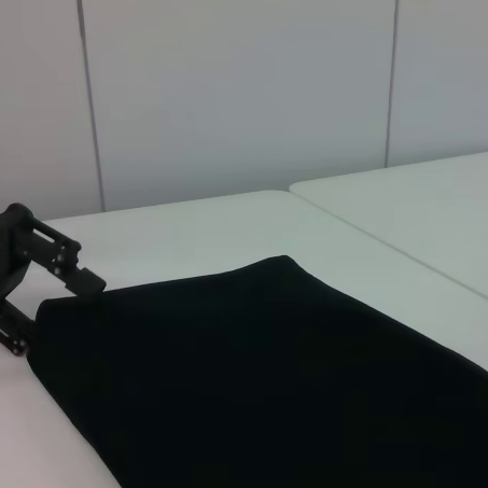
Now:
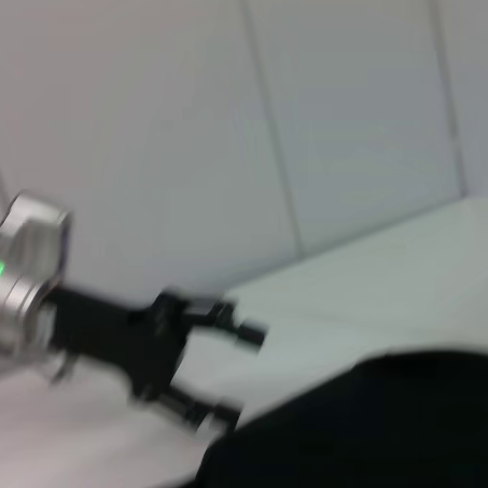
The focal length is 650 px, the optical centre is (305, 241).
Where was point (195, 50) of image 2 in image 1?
out of view
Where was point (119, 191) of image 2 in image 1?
[200, 46]
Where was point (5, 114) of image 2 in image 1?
out of view
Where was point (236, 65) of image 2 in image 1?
out of view
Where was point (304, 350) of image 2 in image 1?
[355, 286]
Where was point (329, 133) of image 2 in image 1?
[449, 30]
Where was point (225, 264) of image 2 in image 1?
[297, 153]
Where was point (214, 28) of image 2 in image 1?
out of view
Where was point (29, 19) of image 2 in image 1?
out of view
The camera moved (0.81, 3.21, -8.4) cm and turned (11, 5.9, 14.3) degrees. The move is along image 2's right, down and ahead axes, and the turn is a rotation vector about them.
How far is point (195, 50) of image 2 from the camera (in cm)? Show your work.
Match in image 1: out of view, so can't triangulate
Estimated depth ≈ 87.7 cm
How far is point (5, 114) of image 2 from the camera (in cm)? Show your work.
Match in image 1: out of view, so can't triangulate
Estimated depth ≈ 75.8 cm
